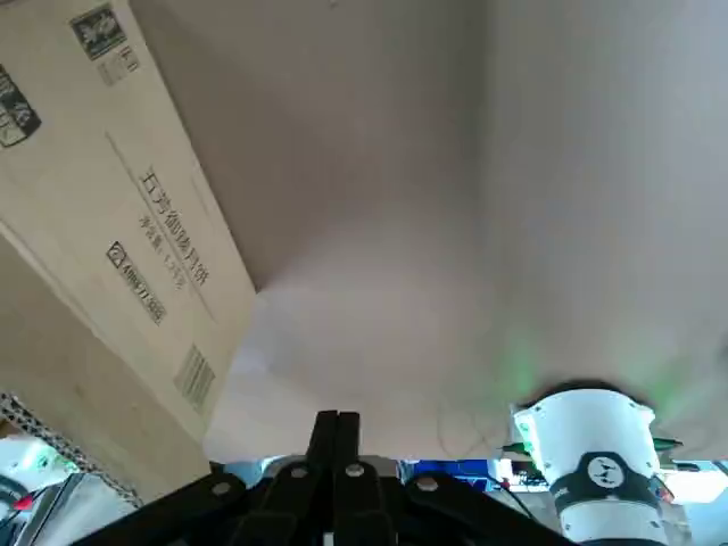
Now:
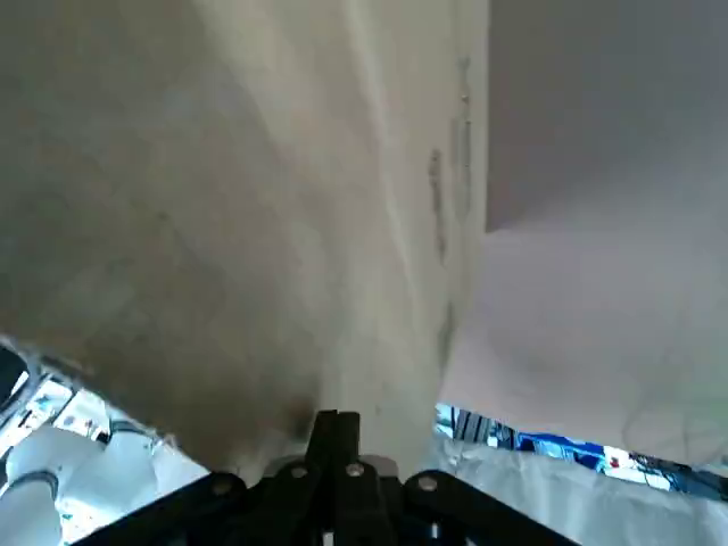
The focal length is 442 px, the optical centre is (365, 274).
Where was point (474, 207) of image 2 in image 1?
[220, 273]
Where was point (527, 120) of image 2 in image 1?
[242, 204]
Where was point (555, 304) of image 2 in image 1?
[329, 340]
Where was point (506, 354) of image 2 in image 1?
[316, 390]
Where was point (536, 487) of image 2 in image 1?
hidden
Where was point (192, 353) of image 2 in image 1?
out of view
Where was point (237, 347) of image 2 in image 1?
out of view
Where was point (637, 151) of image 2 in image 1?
[323, 219]
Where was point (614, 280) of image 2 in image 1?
[358, 313]
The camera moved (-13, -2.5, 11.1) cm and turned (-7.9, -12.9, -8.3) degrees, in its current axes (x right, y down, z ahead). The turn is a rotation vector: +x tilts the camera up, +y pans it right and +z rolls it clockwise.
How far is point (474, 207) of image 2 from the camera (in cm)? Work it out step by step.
Match in image 1: (220, 273)
Lens distortion: small
With the camera's turn undone = (220, 273) rotated by (7.9, 12.9, 8.3) degrees = (329, 200)
Shift in x = 329 − 474 = -145 px
Pixels from centre = 329 − 365 = -36 px
Depth = (focal length × move right − pixels from centre × move ahead) ÷ shift = (442 × (-13) − (-36) × 11.1) ÷ (-145) = (-5746 − (-399.6)) ÷ (-145) = -5346.4 ÷ (-145) = 36.9 cm
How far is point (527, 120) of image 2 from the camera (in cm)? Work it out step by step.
Match in image 1: (242, 204)
Lens distortion: small
With the camera's turn undone = (242, 204) rotated by (7.9, 12.9, 8.3) degrees = (358, 133)
Shift in x = 358 − 527 = -169 px
Pixels from centre = 358 − 365 = -7 px
Depth = (focal length × move right − pixels from centre × move ahead) ÷ shift = (442 × (-13) − (-7) × 11.1) ÷ (-169) = (-5746 − (-77.7)) ÷ (-169) = -5668.3 ÷ (-169) = 33.5 cm
